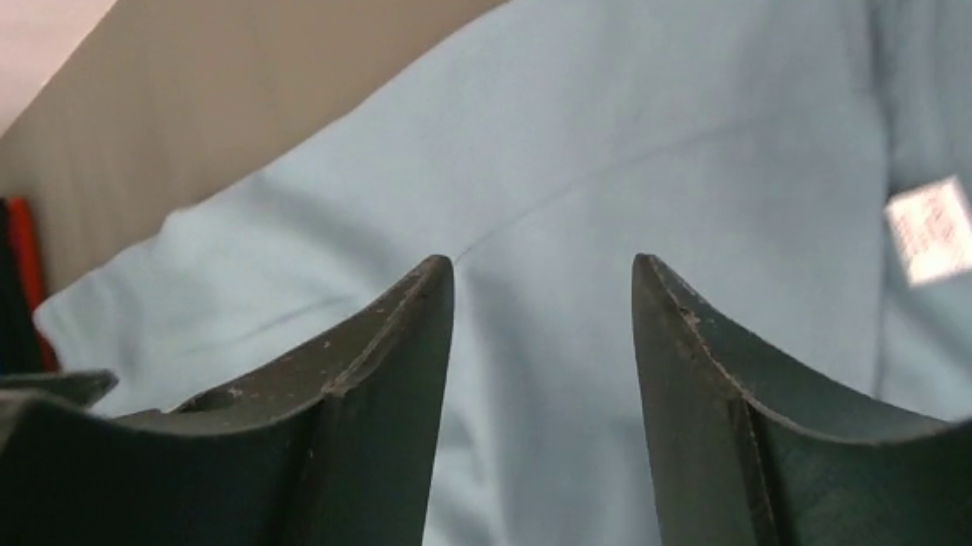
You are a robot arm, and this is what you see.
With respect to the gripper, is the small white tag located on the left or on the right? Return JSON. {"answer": "right"}
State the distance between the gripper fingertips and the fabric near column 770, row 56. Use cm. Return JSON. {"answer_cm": 12.5}
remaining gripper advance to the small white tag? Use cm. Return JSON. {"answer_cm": 3.8}
